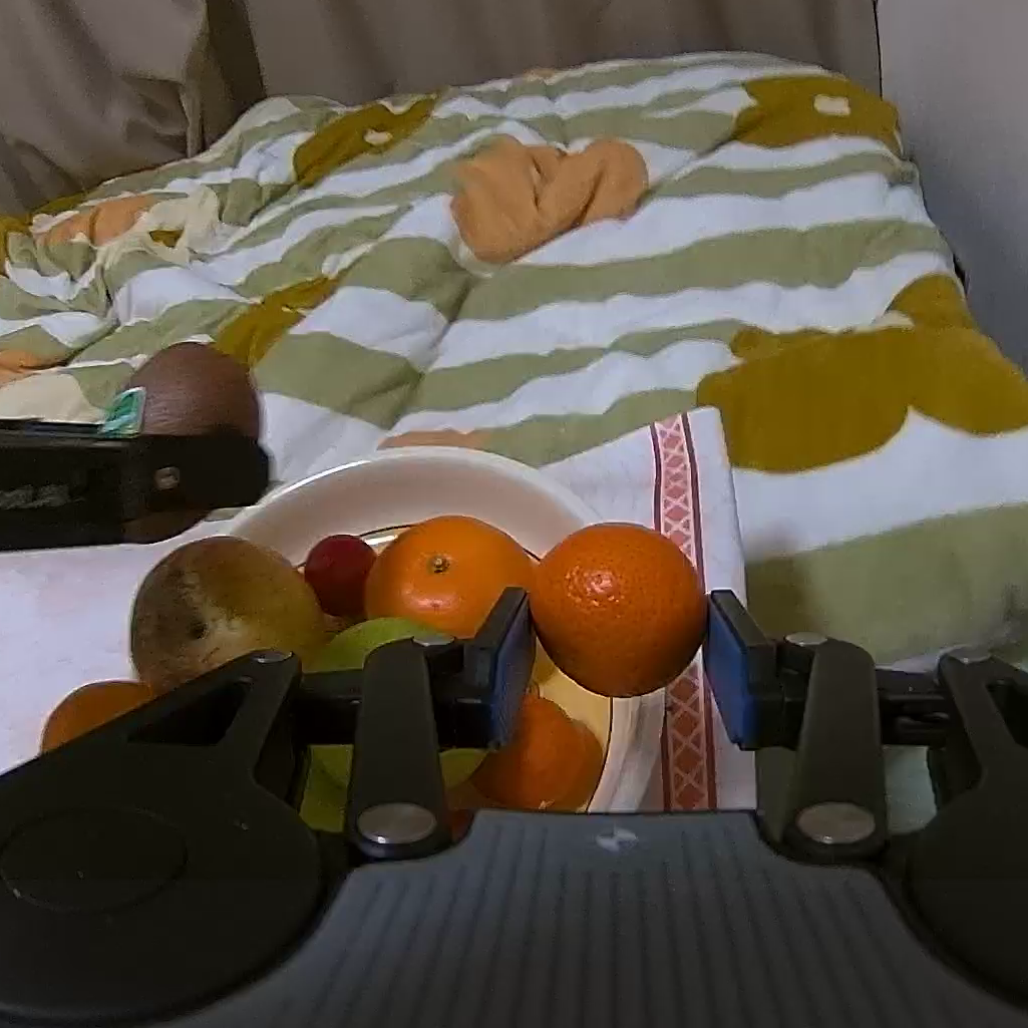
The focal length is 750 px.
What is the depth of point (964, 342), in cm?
43.7
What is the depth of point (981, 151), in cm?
80.4
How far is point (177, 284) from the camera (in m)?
0.801
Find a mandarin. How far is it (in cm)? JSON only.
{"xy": [616, 598], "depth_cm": 13.1}
